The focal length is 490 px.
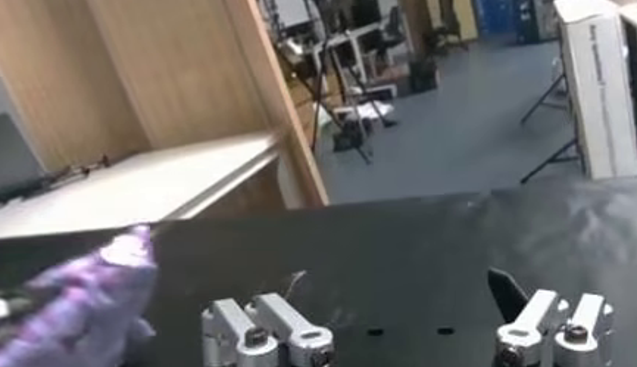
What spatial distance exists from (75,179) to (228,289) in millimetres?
1296

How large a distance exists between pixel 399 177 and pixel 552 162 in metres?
0.963

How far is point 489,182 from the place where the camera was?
2549 millimetres

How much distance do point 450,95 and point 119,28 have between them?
3.536 m

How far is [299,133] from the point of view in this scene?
1.270 m

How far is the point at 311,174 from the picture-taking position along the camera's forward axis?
52.22 inches

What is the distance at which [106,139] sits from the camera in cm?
210.9

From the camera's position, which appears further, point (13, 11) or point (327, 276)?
point (13, 11)

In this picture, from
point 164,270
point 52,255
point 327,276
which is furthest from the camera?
point 52,255

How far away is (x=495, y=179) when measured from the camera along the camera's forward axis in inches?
101.07

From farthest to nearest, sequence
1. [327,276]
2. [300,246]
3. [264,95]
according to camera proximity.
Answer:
[264,95]
[300,246]
[327,276]

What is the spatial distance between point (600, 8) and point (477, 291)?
97.0cm

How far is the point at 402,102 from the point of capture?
5049 millimetres

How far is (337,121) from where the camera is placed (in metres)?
4.012

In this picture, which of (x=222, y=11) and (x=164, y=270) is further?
(x=222, y=11)

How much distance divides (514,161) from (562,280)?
2.491m

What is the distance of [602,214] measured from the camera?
0.450 meters

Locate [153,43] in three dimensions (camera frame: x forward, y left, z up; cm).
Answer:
(175.7, 57.2, 49.2)

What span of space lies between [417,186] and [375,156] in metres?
0.824

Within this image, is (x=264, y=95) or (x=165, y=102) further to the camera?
(x=165, y=102)

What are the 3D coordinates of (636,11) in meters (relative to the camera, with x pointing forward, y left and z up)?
(1.375, -0.987, 0.535)

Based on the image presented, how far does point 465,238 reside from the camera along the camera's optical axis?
0.499 meters

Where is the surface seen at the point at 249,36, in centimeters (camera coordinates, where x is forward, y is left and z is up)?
(138.9, 19.2, 41.7)
